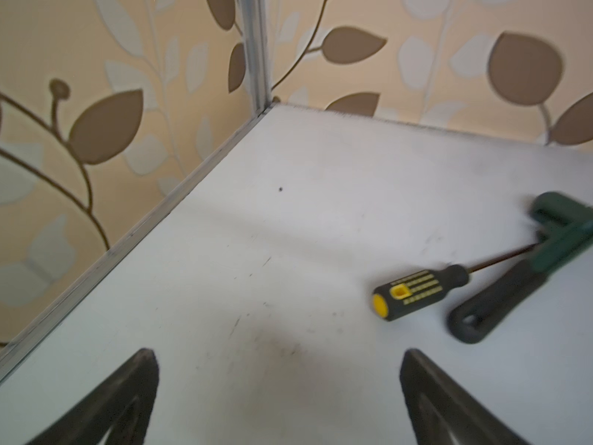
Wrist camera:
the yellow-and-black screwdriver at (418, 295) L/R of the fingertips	right
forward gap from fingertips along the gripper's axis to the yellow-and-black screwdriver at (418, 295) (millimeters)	91
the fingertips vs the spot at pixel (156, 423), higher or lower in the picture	higher
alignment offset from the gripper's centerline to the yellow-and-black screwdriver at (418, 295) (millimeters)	right 113, down 51
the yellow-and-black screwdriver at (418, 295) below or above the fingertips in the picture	above
